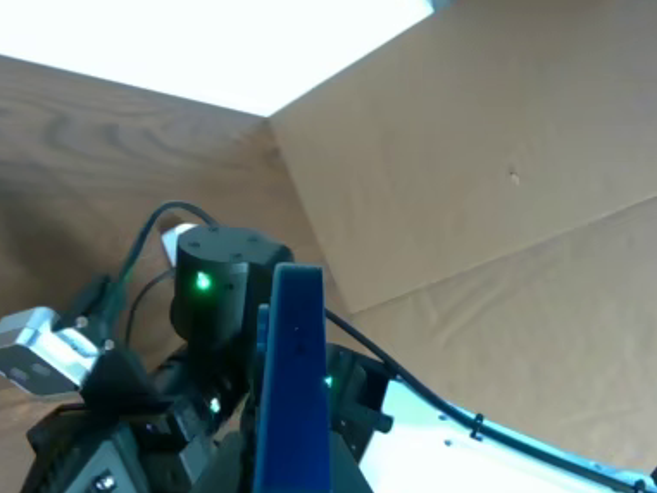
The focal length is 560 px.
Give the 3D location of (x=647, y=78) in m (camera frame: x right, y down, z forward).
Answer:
(0.445, -0.235, 0.820)

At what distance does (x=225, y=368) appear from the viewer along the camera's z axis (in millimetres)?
332

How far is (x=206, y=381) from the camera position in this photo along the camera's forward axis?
32.5cm

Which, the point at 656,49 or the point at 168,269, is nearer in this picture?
the point at 168,269

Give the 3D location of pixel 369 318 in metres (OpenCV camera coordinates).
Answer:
(0.074, 0.133, 1.042)

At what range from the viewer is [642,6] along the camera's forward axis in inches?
31.96

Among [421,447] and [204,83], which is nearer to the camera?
[421,447]

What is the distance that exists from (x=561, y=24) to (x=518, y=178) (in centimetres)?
22.9

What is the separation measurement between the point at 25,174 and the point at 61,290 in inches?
4.68

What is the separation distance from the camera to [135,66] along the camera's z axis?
700mm

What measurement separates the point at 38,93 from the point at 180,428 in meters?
0.466

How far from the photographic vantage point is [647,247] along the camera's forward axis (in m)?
0.850

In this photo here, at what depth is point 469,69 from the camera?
0.916 metres

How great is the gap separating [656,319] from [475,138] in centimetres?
38.3

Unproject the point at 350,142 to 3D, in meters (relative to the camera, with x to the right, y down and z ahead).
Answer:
(0.038, -0.186, 1.014)

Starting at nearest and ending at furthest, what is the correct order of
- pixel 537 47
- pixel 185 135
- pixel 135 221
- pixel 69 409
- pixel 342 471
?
pixel 342 471 < pixel 69 409 < pixel 135 221 < pixel 185 135 < pixel 537 47

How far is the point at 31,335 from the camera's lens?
0.816ft

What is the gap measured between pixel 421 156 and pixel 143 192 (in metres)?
0.488

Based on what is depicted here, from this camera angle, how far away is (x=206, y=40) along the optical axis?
0.718 metres

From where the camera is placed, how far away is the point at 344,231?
40.99 inches

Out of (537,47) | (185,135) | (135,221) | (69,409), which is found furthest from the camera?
(537,47)

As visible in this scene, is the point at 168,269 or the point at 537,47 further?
the point at 537,47
